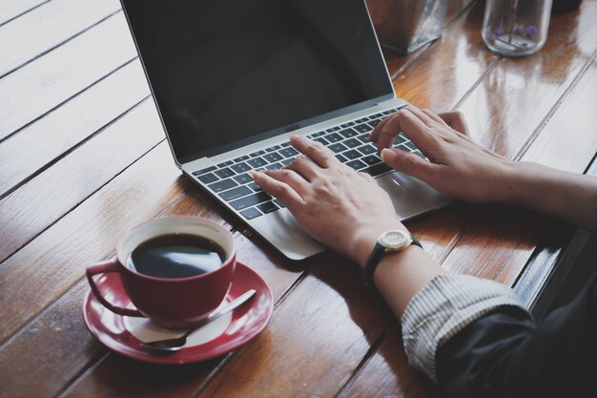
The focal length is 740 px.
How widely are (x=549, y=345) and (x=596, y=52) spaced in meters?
0.96

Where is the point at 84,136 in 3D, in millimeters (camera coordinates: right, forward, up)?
(-320, 1100, 93)

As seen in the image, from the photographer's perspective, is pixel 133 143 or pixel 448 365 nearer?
pixel 448 365

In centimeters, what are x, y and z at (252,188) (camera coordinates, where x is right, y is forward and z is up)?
(-6, 97, 1)

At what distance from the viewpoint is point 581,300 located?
610mm

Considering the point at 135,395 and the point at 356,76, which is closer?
the point at 135,395

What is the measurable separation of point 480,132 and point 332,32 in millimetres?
278

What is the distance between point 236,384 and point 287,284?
0.16 meters

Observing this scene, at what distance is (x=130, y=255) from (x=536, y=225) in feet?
1.71

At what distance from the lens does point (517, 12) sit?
1.37m

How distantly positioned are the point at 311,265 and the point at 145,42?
0.38 meters

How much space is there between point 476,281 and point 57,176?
23.2 inches

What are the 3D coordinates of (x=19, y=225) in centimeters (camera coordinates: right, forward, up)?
(-35, 92, -3)

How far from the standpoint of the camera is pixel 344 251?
0.85m

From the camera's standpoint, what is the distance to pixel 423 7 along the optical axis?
1.33 meters

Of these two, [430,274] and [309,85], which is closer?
[430,274]

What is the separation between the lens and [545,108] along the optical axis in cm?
122

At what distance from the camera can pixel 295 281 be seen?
84 centimetres

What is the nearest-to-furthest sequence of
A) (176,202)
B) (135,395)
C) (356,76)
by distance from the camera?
(135,395) < (176,202) < (356,76)

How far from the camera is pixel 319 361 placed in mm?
727

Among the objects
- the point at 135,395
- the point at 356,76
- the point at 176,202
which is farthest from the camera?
the point at 356,76

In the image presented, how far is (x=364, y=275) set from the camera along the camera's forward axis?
81cm

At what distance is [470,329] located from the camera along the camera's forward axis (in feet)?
2.33
